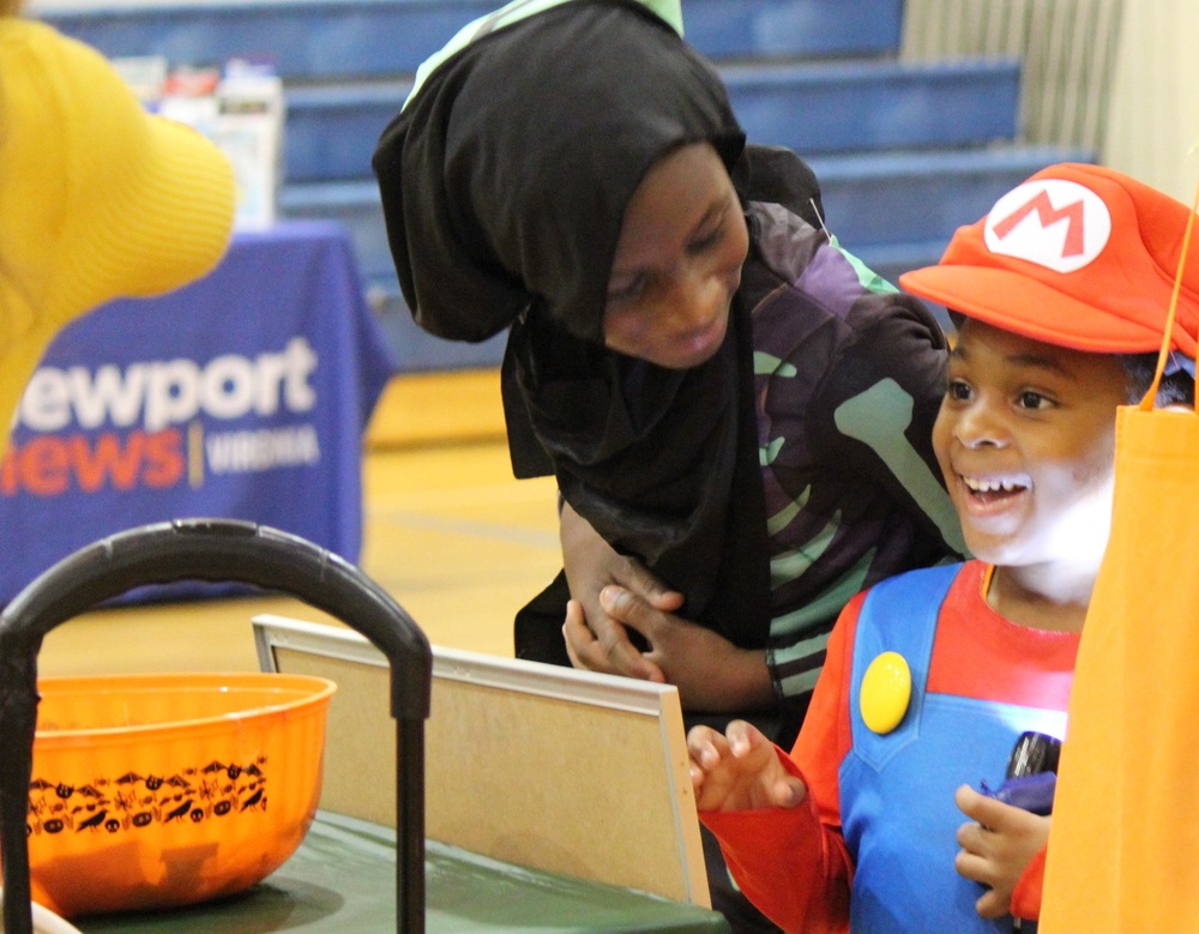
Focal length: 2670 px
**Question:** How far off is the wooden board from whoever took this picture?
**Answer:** 5.2 feet.

